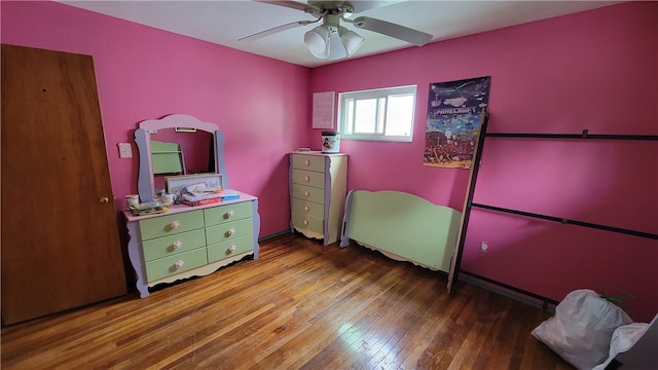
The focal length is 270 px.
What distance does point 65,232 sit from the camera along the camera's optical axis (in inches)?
71.7

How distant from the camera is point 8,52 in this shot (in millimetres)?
1534

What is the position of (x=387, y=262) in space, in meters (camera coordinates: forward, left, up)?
(2.74, -0.60, -0.80)

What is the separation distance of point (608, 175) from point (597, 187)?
0.30 feet

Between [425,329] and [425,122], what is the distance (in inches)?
67.7

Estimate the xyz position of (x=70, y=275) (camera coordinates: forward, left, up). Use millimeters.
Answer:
(1865, 1808, -636)

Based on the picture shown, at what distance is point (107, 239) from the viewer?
196 centimetres

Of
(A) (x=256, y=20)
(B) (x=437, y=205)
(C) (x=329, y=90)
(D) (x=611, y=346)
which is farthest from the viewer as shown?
(C) (x=329, y=90)

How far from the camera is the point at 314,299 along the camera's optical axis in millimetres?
2109

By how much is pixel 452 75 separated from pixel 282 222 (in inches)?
96.8

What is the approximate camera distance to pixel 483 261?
227 cm

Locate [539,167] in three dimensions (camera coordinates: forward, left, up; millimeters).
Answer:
(1935, -1525, 131)

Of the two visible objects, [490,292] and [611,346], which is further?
[490,292]

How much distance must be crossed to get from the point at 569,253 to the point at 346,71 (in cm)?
258

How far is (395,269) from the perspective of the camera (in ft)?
8.52

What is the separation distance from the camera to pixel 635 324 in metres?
1.38

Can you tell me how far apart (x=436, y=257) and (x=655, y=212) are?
136 cm

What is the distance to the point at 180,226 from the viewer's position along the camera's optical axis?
7.14 ft

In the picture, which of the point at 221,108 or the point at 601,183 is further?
the point at 221,108

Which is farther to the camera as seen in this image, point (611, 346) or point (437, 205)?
point (437, 205)

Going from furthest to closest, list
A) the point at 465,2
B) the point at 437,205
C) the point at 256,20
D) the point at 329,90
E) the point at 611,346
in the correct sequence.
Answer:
the point at 329,90
the point at 437,205
the point at 256,20
the point at 465,2
the point at 611,346

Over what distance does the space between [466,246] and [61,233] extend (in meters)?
3.08

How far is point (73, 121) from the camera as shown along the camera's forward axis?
176 centimetres
